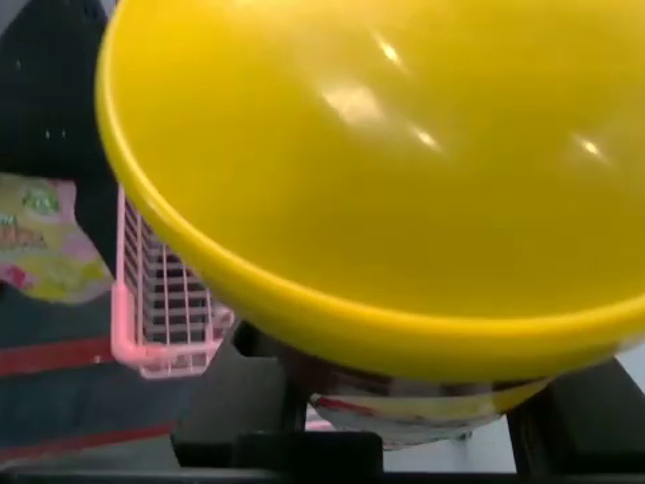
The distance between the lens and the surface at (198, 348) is 427 mm.
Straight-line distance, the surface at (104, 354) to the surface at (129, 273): 260 mm.
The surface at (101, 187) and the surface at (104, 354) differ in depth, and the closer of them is the surface at (101, 187).
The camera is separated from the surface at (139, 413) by 965 mm.
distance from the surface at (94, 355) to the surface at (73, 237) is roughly 199 mm
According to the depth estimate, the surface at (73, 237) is 549 mm from the camera.
